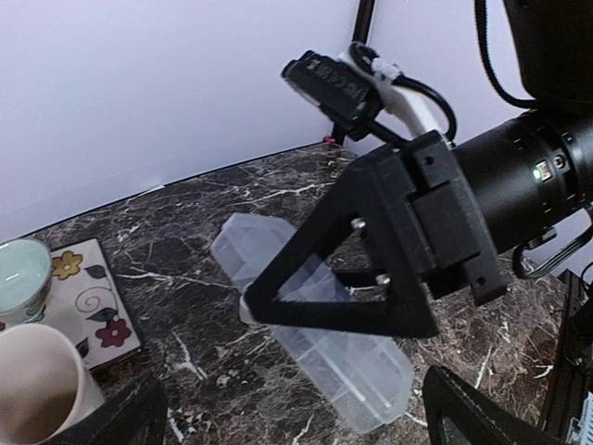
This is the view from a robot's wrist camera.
Q: Using depth, how far is the spot at (296,160) from the spot at (439,37)? In cm, please. Leave out the unit.
A: 47
Q: Between the spot at (352,155) and the spot at (300,217), which is further from where the shot was taken?
A: spot at (352,155)
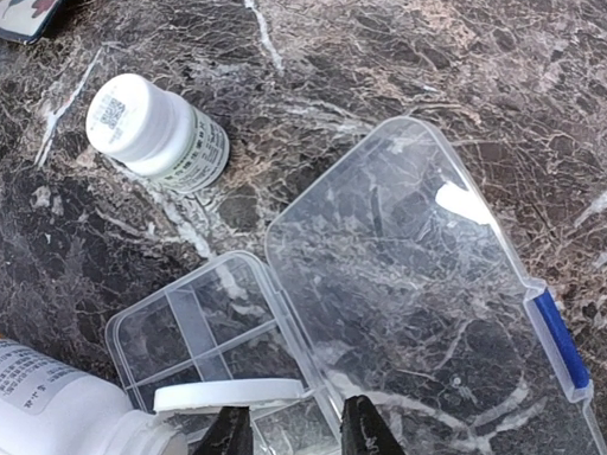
Q: Using depth, how far is the spot at (445,448) from the spot at (311,57)? In cm, please. Leave out the unit.
A: 15
